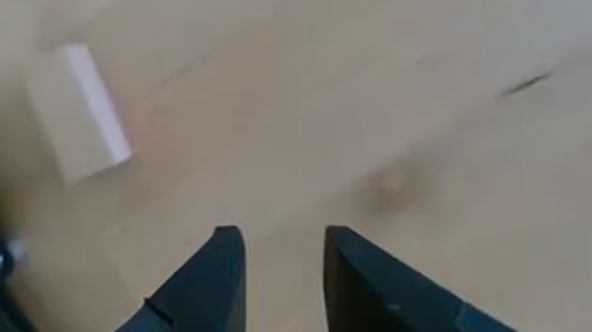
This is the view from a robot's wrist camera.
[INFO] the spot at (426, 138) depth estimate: 31.4 centimeters
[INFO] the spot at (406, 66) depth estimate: 30.7 centimeters
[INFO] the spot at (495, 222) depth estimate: 32.4 centimeters
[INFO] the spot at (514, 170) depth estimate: 31.8 centimeters
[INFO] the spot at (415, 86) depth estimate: 30.9 centimeters
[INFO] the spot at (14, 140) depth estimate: 30.7 centimeters
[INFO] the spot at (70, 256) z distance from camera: 32.0 centimeters
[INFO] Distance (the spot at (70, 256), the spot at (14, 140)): 7.0 centimeters
